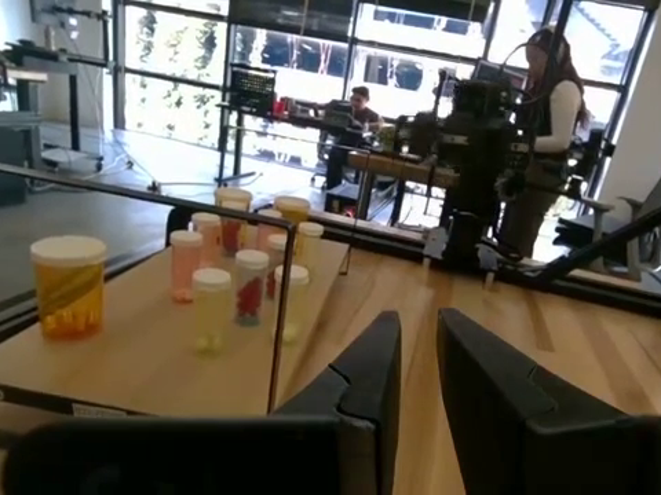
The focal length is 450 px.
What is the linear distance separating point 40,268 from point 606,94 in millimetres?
4248

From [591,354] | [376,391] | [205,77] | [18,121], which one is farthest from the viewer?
[205,77]

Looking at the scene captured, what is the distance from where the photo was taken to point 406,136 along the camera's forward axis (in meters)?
0.593

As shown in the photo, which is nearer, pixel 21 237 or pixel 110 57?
pixel 21 237

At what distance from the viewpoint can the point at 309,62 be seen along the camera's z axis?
4081 mm

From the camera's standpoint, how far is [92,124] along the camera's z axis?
4.364 metres

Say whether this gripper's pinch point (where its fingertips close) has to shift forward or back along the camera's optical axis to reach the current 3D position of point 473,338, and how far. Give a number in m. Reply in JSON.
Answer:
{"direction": "back", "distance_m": 0.024}

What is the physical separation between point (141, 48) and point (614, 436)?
4974 mm

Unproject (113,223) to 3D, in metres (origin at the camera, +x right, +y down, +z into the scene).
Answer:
(-1.415, -0.157, 3.084)

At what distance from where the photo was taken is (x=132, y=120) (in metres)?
4.489

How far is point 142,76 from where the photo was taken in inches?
172.37

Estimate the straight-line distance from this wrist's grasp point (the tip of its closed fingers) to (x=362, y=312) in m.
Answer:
0.438

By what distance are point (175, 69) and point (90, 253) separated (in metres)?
4.456

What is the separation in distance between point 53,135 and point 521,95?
460.8cm

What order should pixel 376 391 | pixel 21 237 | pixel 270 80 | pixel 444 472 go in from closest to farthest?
pixel 376 391 → pixel 444 472 → pixel 21 237 → pixel 270 80

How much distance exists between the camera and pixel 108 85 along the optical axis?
4349mm

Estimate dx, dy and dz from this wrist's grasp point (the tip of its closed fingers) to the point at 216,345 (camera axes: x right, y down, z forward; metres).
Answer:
(-0.106, 0.054, 0.238)

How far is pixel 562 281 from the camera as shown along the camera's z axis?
2.354ft

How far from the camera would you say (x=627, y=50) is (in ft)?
11.367

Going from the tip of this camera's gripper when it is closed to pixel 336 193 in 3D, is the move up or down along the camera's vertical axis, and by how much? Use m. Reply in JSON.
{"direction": "up", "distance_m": 0.397}

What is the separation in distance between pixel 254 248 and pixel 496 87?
1.254 feet

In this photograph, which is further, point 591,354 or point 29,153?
point 29,153

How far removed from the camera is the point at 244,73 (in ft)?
12.820

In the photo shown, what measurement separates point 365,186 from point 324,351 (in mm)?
1729

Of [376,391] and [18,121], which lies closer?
[376,391]

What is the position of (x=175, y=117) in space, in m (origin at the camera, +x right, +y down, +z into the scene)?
(-1.444, -1.225, 4.371)

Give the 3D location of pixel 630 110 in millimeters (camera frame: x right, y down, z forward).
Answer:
(2453, -1125, 3404)
